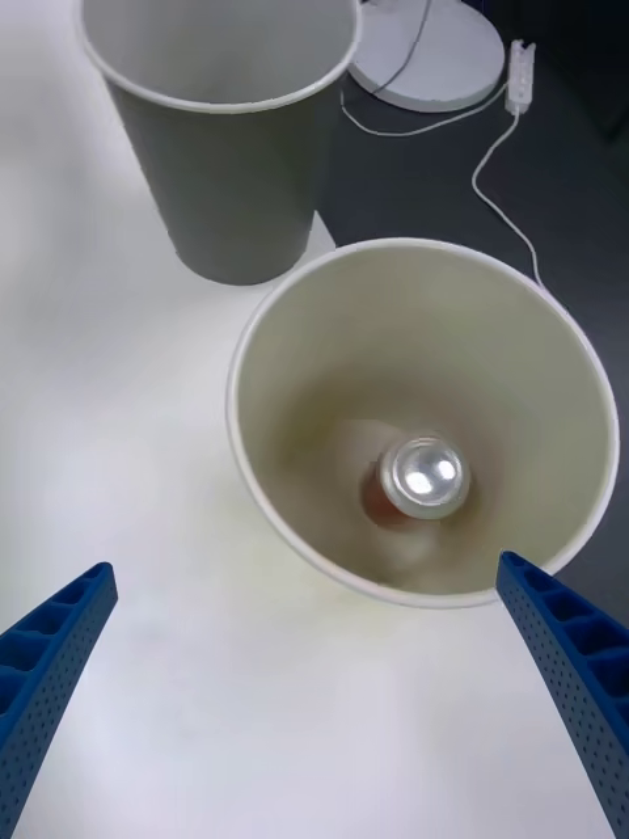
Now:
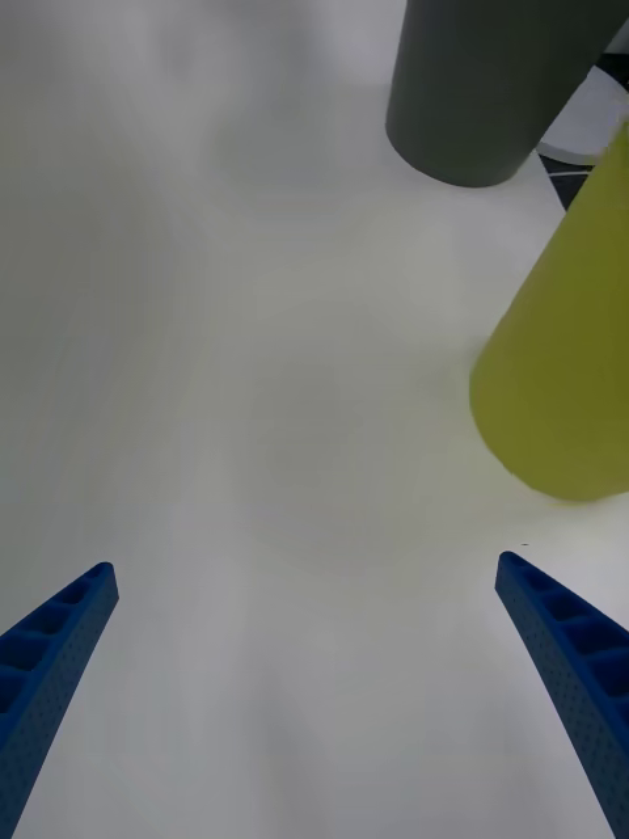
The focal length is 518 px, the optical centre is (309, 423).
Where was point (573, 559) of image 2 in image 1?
[384, 635]
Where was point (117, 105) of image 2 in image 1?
out of view
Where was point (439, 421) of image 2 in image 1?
[253, 542]
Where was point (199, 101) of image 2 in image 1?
out of view
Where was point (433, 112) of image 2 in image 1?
[190, 241]
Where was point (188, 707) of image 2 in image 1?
out of view
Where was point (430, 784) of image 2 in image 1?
out of view
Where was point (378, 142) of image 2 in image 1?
[164, 260]
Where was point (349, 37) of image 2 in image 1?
[121, 146]
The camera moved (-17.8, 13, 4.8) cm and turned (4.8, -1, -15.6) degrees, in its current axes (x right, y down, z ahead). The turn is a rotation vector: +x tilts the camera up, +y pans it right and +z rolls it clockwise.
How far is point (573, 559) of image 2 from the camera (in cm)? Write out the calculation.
Same point in image 1: (384, 635)
Lens distortion: small
Corrected for the turn = (384, 635) rotated by (-4.8, 1, 15.6) degrees = (328, 702)
Parallax in x = 328 - 573 = -245 px
Pixels from centre = 328 - 309 = 19 px
Depth = (focal length * move right - pixels from centre * move ahead) / parallax = (518 * (-17.8) - 19 * 4.8) / (-245) = (-9220.4 - 91.2) / (-245) = -9311.6 / (-245) = 38.0 cm
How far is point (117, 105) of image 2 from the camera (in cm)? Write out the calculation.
Same point in image 1: out of view, so can't triangulate
Depth by eye ≈ 49.8 cm
